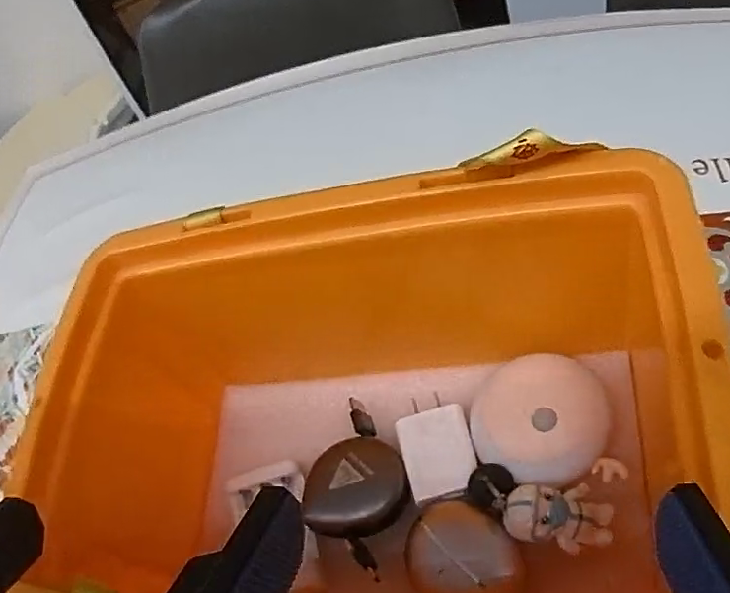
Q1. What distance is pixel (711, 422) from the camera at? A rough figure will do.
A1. about 6in

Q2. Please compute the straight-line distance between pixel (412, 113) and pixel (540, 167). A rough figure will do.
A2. about 12in

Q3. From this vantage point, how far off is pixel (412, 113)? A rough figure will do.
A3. about 21in

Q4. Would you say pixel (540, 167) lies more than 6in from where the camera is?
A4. yes

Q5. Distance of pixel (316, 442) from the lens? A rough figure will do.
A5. about 14in

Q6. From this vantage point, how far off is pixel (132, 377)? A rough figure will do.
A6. about 12in

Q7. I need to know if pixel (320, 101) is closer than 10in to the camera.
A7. no

